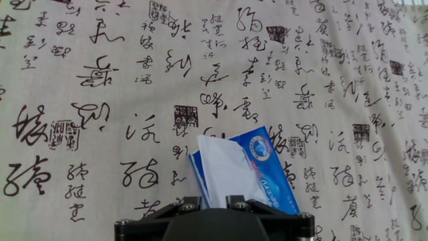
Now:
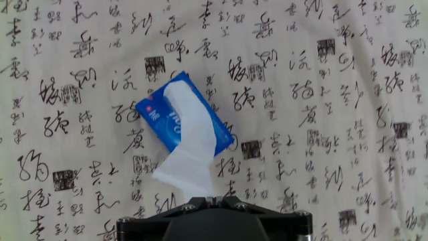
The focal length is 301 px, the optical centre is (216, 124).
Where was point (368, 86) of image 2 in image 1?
[398, 180]
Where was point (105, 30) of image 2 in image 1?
[130, 61]
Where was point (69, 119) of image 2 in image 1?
[52, 172]
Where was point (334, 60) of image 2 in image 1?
[369, 147]
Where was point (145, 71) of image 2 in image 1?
[173, 121]
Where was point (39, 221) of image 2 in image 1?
out of view
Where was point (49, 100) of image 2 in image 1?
[27, 138]
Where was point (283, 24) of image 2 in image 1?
[322, 100]
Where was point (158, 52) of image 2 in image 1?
[192, 101]
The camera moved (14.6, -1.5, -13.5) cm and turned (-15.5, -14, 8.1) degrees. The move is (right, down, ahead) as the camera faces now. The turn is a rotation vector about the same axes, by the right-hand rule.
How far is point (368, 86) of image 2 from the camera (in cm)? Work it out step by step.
Same point in image 1: (398, 180)
Lens distortion: small
Without the rotation = (398, 180) rotated by (15.5, 14, -8.1) degrees = (520, 63)
Disparity in x = 520 − 368 = 152 px
Pixels from centre = 520 − 216 = 304 px
Depth = (focal length × move right − pixels from centre × move ahead) ÷ disparity = (301 × 14.6 − 304 × (-13.5)) ÷ 152 = (4394.6 − (-4104)) ÷ 152 = 8498.6 ÷ 152 = 55.9 cm
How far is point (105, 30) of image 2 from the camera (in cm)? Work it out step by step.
Same point in image 1: (130, 61)
Lens distortion: small
Without the rotation = (130, 61) rotated by (15.5, 14, -8.1) degrees = (187, -18)
Disparity in x = 187 − 105 = 82 px
Pixels from centre = 187 − 216 = -29 px
Depth = (focal length × move right − pixels from centre × move ahead) ÷ disparity = (301 × 14.6 − (-29) × (-13.5)) ÷ 82 = (4394.6 − 391.5) ÷ 82 = 4003.1 ÷ 82 = 48.8 cm
